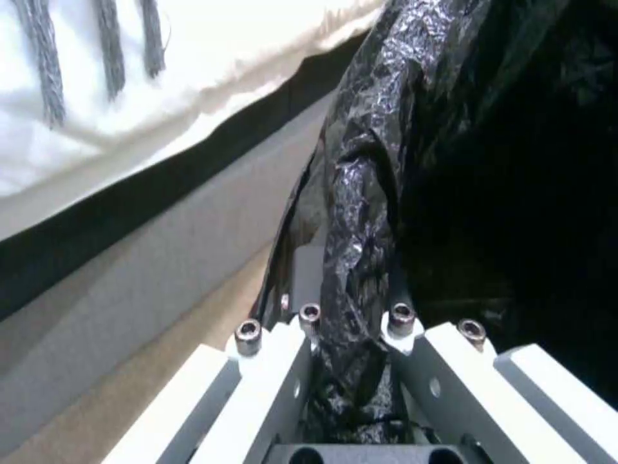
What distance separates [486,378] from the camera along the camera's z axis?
70mm

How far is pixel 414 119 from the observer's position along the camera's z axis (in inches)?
4.98

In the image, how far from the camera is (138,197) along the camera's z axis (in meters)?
0.398

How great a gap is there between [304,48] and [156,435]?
0.598 m

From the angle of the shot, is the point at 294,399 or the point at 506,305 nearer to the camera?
the point at 294,399

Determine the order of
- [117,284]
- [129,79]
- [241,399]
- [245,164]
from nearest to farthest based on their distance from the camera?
[241,399]
[129,79]
[117,284]
[245,164]

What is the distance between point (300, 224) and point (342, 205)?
3.6 cm

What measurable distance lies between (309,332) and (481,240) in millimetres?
166

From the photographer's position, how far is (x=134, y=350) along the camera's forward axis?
495 mm

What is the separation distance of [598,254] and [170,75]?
1.183 feet

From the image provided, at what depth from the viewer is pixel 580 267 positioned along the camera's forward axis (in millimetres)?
192

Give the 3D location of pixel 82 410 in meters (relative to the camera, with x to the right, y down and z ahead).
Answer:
(-0.323, 0.186, 0.442)

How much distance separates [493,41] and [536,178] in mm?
80

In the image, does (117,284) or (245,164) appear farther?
(245,164)

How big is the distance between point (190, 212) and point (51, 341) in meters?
0.210

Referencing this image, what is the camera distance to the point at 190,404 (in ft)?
0.235

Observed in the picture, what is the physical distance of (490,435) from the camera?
6.3 cm

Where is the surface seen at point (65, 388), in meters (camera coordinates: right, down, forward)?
(-0.334, 0.157, 0.428)

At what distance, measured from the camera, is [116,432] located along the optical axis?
43.4cm

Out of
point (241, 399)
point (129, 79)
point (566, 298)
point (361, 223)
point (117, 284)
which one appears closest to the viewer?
point (241, 399)

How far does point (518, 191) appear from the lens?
0.190 metres

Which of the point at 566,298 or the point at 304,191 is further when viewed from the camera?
the point at 566,298

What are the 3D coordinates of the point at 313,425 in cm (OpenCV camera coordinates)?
(0.1, 4.2, 9.2)
